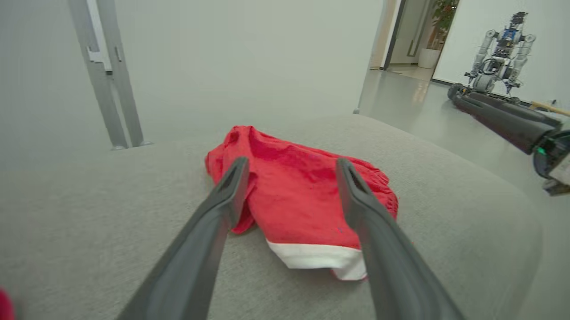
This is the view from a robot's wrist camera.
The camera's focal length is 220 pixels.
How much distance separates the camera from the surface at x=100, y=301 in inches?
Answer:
6.6 inches
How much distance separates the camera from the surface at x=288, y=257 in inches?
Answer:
7.2 inches
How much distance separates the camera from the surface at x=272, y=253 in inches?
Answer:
8.8 inches
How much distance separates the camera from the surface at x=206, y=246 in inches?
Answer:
2.6 inches
